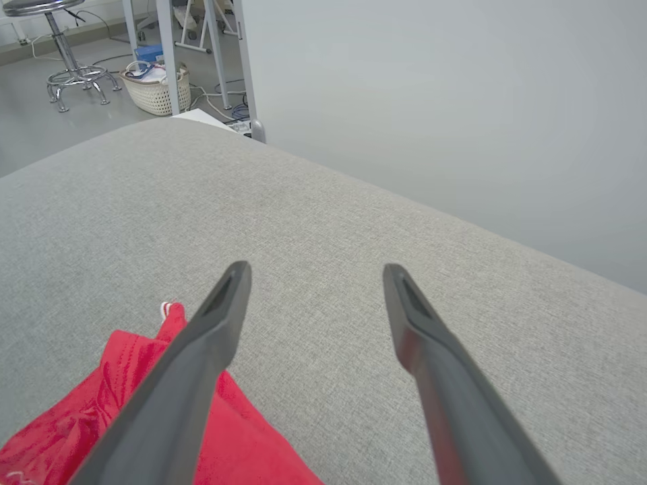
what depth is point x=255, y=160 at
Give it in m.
around 0.458 metres
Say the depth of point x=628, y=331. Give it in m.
around 0.282 metres
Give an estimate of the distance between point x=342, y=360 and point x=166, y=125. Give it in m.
around 0.512 metres
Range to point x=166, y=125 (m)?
around 0.557 metres
